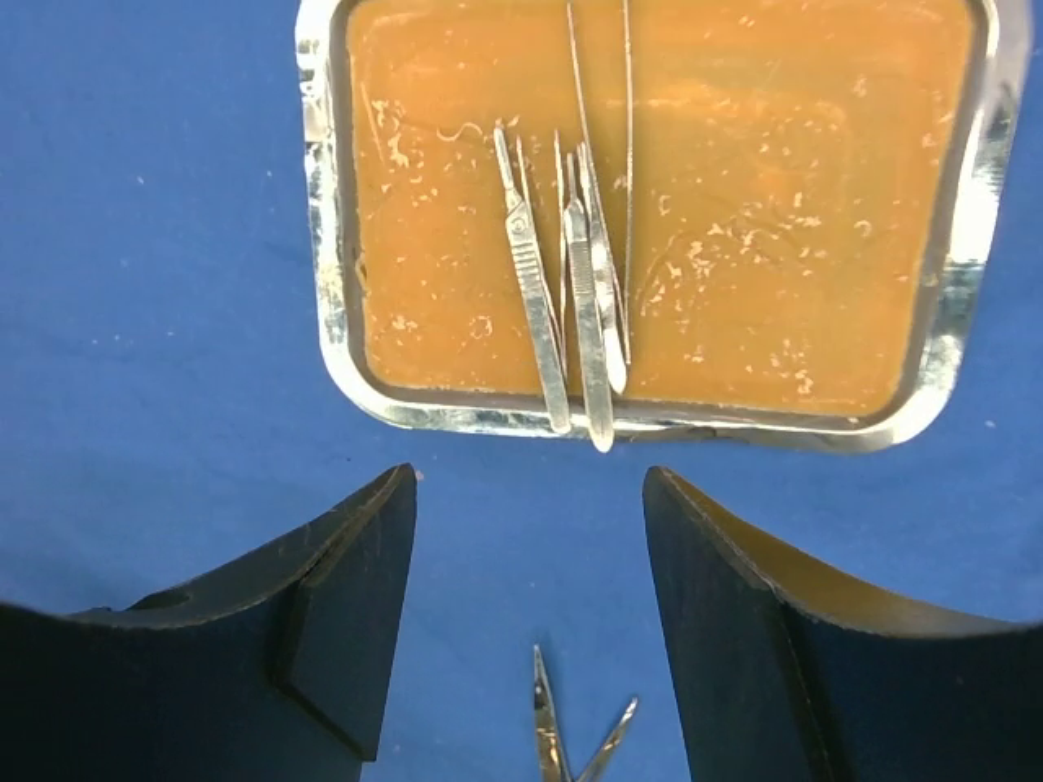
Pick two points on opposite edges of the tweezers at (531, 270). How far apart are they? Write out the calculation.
Real size ≈ 12.8 cm
Edge pixels: (499, 122), (567, 433)
Size in the image = sqrt((567 - 499)^2 + (433 - 122)^2) = 318 px
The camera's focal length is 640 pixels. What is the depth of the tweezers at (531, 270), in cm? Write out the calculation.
Distance from the camera = focal length * real size / size in the image = 640 * 12.8 / 318 = 25.8 cm
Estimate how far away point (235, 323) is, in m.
0.29
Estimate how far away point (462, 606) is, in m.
0.33
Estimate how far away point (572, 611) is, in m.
0.32
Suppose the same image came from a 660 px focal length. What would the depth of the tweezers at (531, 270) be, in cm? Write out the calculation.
Distance from the camera = focal length * real size / size in the image = 660 * 12.8 / 318 = 26.6 cm
